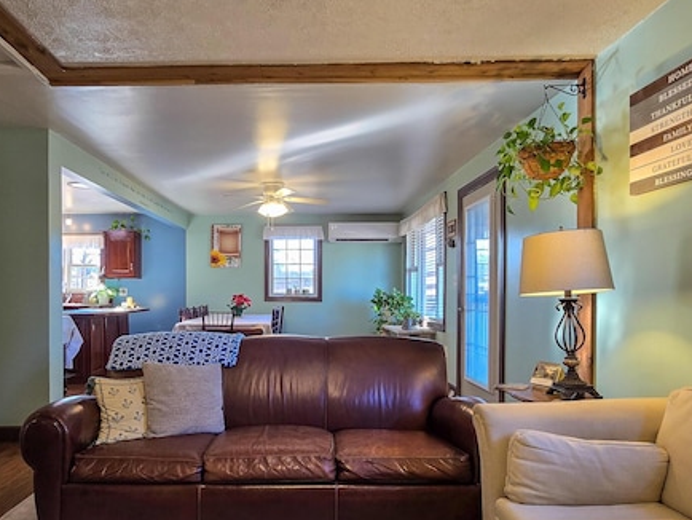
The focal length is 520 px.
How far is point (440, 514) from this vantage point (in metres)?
2.22

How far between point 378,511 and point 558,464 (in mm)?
807

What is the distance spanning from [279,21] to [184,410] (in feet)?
6.33

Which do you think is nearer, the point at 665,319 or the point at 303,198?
the point at 665,319

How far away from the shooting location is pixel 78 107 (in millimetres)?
3311

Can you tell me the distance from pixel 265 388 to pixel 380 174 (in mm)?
3271

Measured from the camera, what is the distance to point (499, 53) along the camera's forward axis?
2.93 m

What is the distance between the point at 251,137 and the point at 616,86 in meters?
2.45

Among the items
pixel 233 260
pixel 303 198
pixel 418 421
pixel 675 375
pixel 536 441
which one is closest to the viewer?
pixel 536 441

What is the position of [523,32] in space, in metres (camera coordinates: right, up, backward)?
(0.85, 1.10, -2.73)

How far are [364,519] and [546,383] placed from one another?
4.04 feet

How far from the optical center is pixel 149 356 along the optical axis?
2677 millimetres

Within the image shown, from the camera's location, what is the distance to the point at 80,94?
3103 mm

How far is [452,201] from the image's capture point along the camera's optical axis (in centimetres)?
557

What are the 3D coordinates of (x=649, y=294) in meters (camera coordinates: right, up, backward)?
(1.36, -0.17, -2.53)

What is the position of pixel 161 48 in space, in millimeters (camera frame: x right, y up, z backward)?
(-981, 1113, -2702)

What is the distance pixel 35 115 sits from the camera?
3427mm

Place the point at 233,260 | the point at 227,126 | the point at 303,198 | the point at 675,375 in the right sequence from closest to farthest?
the point at 675,375, the point at 227,126, the point at 303,198, the point at 233,260

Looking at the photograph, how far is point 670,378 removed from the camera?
7.80ft

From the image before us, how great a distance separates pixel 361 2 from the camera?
2.36 meters

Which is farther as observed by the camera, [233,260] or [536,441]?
[233,260]

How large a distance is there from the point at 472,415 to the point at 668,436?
0.67 metres

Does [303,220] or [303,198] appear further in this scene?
[303,220]
